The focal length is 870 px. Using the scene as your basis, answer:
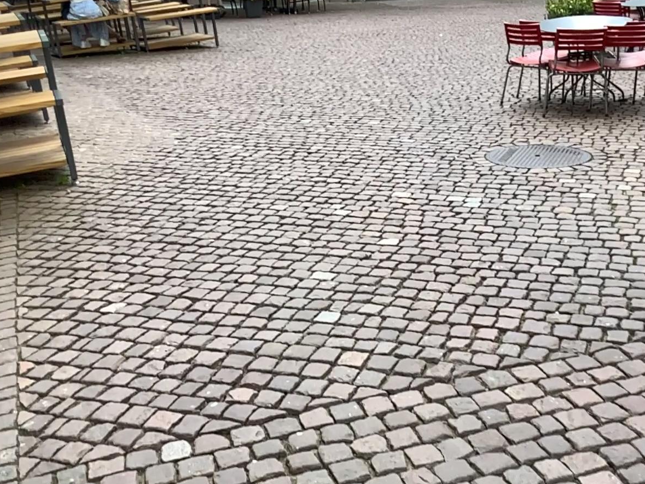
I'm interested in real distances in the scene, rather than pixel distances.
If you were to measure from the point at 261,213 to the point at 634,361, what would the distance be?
2.55 meters

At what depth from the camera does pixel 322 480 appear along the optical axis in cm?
246

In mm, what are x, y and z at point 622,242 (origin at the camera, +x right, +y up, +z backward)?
(1468, -2, -4183)

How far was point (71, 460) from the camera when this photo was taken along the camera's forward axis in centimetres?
269

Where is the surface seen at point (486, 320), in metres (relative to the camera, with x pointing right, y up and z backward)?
(0.65, -0.31, -3.40)

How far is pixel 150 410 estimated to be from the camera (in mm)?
2932

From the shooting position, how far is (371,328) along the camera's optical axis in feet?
11.1

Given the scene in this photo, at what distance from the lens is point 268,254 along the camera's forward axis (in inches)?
170

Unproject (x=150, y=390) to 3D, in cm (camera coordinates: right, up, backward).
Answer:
(-60, -51, -307)

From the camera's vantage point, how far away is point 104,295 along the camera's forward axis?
395cm

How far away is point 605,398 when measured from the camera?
2.75 metres

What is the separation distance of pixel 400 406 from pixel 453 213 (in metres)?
2.15

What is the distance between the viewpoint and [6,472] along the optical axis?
2.66 metres

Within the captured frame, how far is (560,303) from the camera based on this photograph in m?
3.51
